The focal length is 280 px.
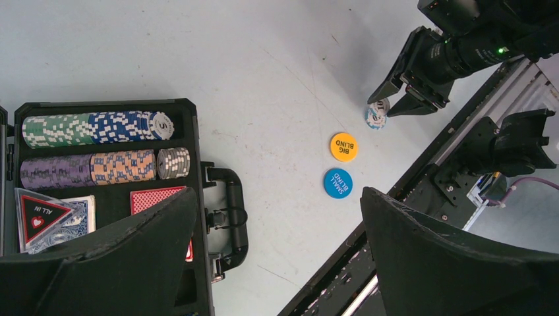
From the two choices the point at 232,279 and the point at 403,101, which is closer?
the point at 232,279

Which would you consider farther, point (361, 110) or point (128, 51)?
point (361, 110)

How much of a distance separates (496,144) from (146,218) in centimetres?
52.6

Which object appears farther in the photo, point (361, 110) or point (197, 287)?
point (361, 110)

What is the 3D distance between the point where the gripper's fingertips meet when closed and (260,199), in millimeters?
295

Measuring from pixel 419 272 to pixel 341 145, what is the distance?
1.331 feet

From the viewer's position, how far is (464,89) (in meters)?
0.578

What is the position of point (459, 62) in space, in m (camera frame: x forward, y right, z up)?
(0.343, 0.217, 0.118)

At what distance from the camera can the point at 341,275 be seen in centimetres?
44.7

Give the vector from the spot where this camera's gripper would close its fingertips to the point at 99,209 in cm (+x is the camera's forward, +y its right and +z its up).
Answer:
(18.7, -21.6, -4.3)

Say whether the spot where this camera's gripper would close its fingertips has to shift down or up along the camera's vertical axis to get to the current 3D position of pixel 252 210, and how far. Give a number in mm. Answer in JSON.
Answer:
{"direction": "down", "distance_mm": 61}

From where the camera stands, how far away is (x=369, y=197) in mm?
135

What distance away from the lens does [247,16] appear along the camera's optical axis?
0.489 metres

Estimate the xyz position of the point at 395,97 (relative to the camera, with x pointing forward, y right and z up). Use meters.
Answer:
(0.526, 0.214, 0.114)

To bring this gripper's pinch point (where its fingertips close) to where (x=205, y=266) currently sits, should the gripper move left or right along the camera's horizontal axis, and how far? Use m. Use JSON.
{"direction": "left", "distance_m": 0.094}

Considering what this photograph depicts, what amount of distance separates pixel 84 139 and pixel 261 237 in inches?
10.55

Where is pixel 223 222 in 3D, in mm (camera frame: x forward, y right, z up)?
(393, -80, -88)

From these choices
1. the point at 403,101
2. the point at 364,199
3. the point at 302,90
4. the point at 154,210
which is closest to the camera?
the point at 154,210

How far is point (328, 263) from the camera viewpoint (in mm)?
450

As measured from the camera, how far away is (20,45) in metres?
0.397

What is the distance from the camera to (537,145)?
0.390 m

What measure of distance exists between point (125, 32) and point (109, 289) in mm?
470

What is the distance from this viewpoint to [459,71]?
352 mm

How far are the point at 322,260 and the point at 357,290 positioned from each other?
0.247ft

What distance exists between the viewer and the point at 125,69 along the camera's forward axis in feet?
1.393

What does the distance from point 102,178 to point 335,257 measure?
0.349 m

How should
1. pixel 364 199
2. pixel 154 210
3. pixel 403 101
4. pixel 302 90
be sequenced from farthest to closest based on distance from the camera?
pixel 302 90 > pixel 403 101 > pixel 364 199 > pixel 154 210
